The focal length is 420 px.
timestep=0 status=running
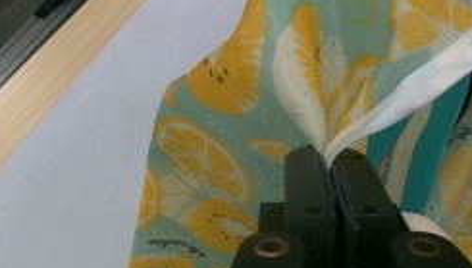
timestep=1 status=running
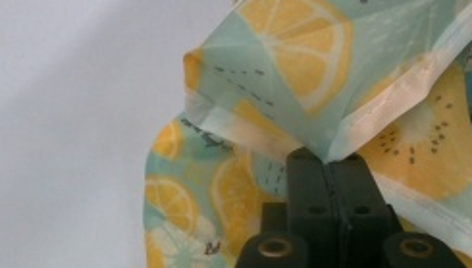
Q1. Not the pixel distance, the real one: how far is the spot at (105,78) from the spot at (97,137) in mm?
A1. 36 mm

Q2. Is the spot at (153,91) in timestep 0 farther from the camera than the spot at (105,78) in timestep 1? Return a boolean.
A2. true

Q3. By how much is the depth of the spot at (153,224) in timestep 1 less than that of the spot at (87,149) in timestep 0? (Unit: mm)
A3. 188 mm

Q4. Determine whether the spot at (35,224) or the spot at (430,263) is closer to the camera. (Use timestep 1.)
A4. the spot at (430,263)

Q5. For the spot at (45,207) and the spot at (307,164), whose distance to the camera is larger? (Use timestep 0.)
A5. the spot at (45,207)

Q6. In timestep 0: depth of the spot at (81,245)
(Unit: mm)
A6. 345 mm

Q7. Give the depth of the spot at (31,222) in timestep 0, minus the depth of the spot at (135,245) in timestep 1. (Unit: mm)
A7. 141 mm

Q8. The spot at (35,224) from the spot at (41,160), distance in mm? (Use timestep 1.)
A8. 33 mm

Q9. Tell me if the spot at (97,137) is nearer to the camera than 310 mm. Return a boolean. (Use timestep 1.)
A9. true

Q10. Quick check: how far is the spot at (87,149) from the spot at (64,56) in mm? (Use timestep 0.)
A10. 121 mm

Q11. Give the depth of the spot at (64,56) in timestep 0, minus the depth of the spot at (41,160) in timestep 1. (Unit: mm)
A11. 226 mm

